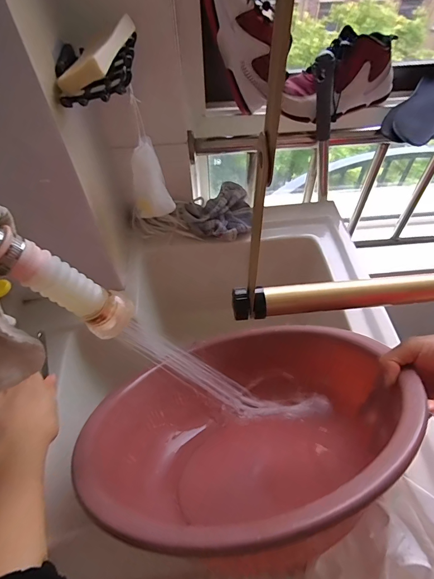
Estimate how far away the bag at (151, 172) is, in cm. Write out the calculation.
Edges: (139, 137), (169, 214)
Actual span ≈ 11.9 cm
Span in the image = √((169 - 139)² + (214 - 137)²) = 83 px
Focal length ≈ 340 px
Depth = focal length × actual span / span in the image = 340 × 11.9 / 83 = 48.7 cm
